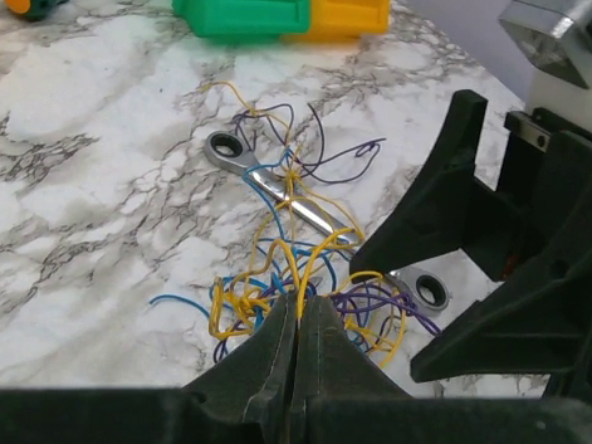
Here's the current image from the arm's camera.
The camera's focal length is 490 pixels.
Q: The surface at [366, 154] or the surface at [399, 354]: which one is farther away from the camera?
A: surface at [366, 154]
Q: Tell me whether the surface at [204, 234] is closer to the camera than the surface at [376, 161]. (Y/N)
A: Y
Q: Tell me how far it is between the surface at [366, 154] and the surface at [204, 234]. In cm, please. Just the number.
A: 19.8
